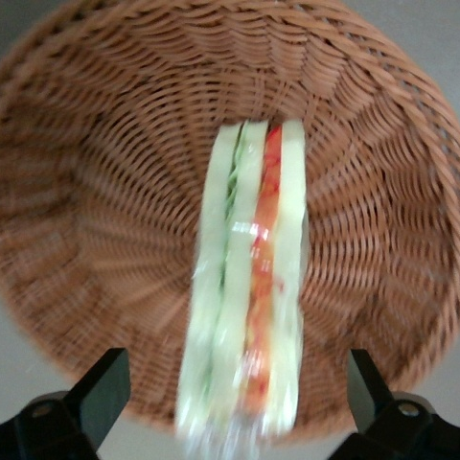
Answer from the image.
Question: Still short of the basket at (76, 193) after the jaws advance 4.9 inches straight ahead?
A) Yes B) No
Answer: B

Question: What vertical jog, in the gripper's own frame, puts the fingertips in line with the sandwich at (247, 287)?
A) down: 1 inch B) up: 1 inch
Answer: B

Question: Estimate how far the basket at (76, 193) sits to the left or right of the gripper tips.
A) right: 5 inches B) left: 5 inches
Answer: B

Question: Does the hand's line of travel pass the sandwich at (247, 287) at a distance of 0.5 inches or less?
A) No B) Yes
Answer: A

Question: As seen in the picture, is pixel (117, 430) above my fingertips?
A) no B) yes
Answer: A

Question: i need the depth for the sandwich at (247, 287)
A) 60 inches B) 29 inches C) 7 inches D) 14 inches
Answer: C

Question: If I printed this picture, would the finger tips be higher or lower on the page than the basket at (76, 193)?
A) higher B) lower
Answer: B

